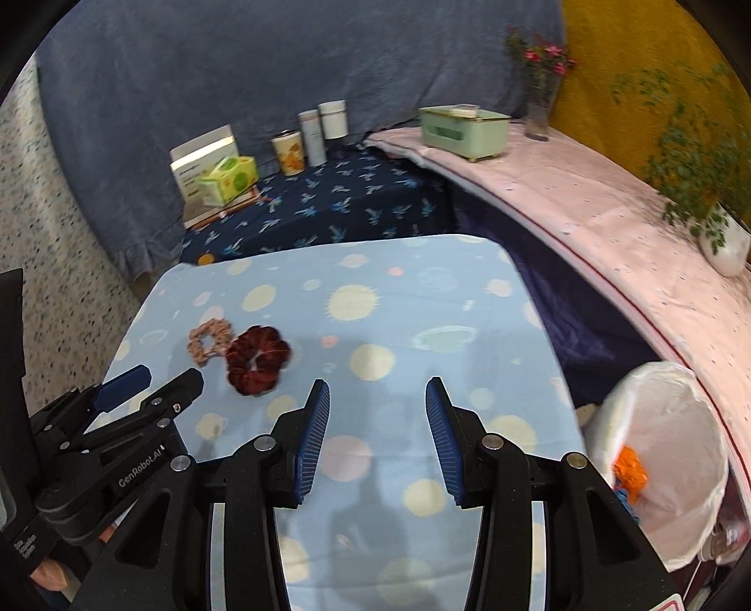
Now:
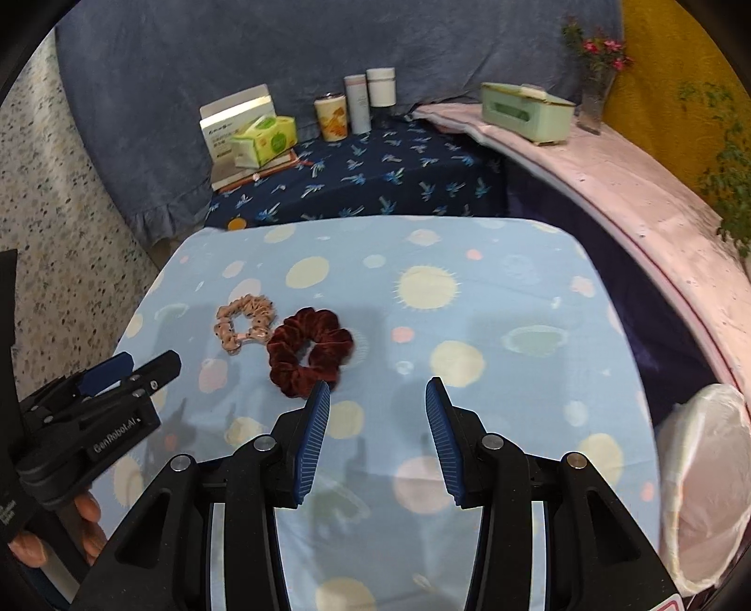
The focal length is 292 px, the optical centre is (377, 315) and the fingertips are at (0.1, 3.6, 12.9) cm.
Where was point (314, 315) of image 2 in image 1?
[260, 331]
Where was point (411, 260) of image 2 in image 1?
[341, 281]
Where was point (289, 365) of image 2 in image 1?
[240, 370]
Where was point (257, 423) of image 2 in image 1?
[220, 417]
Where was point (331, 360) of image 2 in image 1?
[272, 364]
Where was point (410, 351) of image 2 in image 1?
[334, 354]
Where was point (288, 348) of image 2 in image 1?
[239, 357]
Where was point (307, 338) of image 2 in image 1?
[255, 348]
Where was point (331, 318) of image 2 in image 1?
[273, 332]
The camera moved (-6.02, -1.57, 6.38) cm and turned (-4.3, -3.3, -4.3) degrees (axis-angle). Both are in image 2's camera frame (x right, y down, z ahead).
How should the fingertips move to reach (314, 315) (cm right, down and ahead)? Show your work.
Same point in image 1: (260, 331)
Lens distortion: too large to triangulate
Estimated depth ≈ 26.3 cm
Right of the camera = (x - centre x) * depth / focal length = (314 - 377) * 26.3 / 292 = -5.7 cm
Down from the camera = (y - centre y) * depth / focal length = (315 - 315) * 26.3 / 292 = 0.0 cm
From the fingertips = (right, down, depth) - fingertips = (-5.7, 0.0, 26.3) - (0.1, 3.6, 12.9) = (-5.8, -3.6, 13.4) cm
Is that point where the fingertips would close? no
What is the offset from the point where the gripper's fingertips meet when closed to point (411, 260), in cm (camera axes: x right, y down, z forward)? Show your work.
Same point in image 1: (341, 281)
Lens distortion: small
With the camera's turn undone = (341, 281) rotated by (4.3, 3.3, 4.3) degrees = (361, 257)
Parallax in x = 361 - 411 = -50 px
Pixels from centre = 361 - 377 = -16 px
Depth = (focal length * move right - pixels from centre * move ahead) / parallax = (292 * (-6.02) - (-16) * 6.38) / (-50) = (-1757.84 - (-102.08)) / (-50) = -1655.76 / (-50) = 33.1 cm
Right of the camera ≈ 3.9 cm
Down from the camera ≈ -6.5 cm
From the fingertips = (right, down, depth) - fingertips = (3.9, -6.5, 33.1) - (0.1, 3.6, 12.9) = (3.8, -10.1, 20.2) cm
Is that point where the fingertips would close? no
